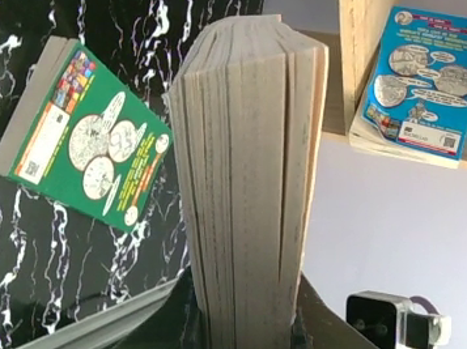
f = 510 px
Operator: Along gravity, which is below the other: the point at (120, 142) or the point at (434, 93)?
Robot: the point at (120, 142)
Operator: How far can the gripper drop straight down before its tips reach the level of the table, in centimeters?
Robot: 31.3 centimeters
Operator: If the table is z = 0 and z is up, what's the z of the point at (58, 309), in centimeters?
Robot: 0.0 centimeters
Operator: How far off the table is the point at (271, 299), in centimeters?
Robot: 33.4 centimeters
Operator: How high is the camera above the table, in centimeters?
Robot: 36.2 centimeters
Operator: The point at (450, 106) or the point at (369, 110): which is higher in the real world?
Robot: the point at (450, 106)
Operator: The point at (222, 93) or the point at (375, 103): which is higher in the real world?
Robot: the point at (222, 93)
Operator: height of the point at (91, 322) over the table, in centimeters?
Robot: 0.0 centimeters
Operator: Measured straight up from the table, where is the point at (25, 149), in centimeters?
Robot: 2.3 centimeters
